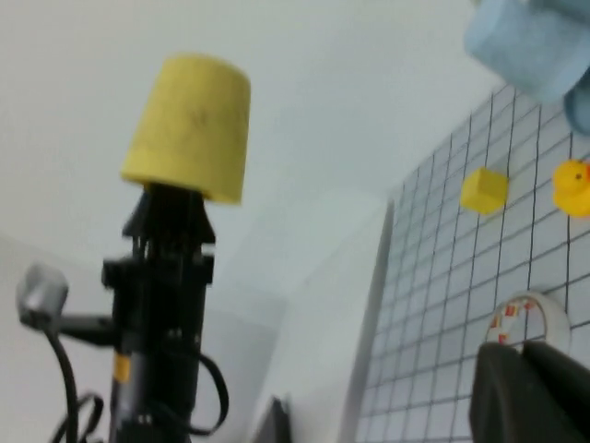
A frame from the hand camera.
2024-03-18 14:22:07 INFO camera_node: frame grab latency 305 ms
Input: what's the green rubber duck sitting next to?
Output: the duck-like toy is yellow-orange, not green, and it's near a yellow cube
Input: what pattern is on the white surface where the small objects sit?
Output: a grid of thin dark lines
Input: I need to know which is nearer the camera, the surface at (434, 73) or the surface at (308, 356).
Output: The surface at (434, 73), by the look of it.
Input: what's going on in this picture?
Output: a tilted, slightly blurry view shows a black robot arm with a yellow cup on its end, next to a white gridded surface with a few small toys and objects on it.
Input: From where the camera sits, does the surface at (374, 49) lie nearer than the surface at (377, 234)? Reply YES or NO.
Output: YES
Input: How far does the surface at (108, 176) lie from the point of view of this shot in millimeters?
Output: Roughly 1230 mm.
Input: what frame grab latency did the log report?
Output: the log reported a frame grab latency of 305 ms.
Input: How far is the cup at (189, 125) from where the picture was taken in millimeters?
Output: About 377 mm.
